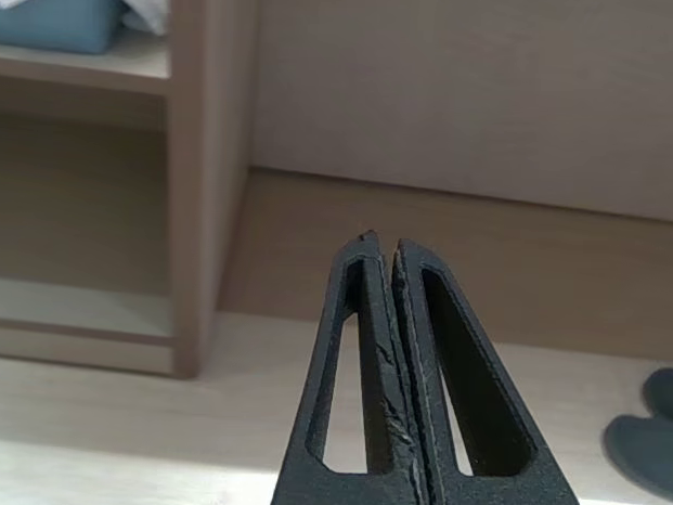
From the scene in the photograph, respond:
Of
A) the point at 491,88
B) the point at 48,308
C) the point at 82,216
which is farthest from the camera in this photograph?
the point at 491,88

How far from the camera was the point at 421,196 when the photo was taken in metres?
1.326

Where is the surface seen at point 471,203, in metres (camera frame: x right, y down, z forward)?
(0.257, -0.092, 1.329)

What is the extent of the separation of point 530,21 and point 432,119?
8.92 inches

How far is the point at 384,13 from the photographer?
45.22 inches

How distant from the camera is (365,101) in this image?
1.238 meters

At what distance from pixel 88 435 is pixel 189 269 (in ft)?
0.800

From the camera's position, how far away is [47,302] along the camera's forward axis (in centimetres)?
90.2

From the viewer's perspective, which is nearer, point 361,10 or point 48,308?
point 48,308

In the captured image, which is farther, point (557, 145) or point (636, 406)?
point (557, 145)

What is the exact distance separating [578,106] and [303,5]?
0.502 m

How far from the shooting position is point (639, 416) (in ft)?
3.223

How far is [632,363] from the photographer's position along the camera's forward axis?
1.060 meters

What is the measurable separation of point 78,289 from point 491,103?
752 mm

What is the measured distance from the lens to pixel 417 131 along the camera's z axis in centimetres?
126.9

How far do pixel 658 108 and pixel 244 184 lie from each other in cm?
73.4

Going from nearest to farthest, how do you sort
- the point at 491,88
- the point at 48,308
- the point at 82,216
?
the point at 48,308 < the point at 82,216 < the point at 491,88

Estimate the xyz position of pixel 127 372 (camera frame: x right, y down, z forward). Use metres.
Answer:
(-0.279, 0.161, 0.928)

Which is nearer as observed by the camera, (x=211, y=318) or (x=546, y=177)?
(x=211, y=318)

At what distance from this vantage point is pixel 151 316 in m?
0.906

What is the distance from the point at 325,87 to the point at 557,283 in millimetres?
521

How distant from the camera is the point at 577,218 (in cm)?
133.5

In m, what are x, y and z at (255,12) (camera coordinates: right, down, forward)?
(-0.120, -0.355, 1.051)
